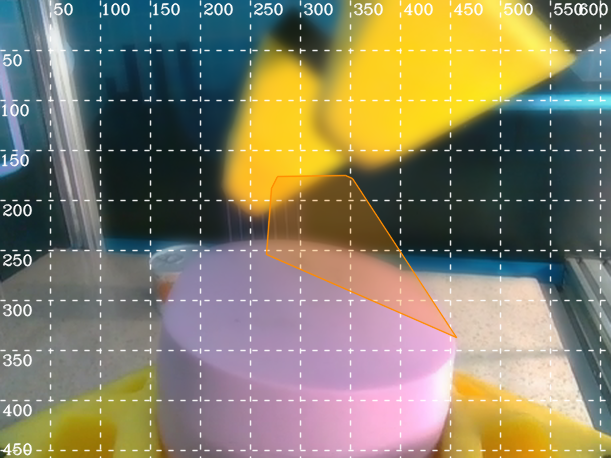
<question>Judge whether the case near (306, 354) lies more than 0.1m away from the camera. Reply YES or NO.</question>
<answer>NO</answer>
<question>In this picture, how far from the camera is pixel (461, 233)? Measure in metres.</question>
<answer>0.719m</answer>
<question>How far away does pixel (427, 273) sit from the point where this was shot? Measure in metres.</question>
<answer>0.675m</answer>
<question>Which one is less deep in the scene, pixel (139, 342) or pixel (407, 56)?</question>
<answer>Pixel (407, 56)</answer>
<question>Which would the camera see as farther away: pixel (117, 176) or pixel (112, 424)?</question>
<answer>Pixel (117, 176)</answer>
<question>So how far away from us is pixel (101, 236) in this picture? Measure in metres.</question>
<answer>0.853m</answer>
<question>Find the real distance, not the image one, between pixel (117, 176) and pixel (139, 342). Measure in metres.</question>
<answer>0.352m</answer>
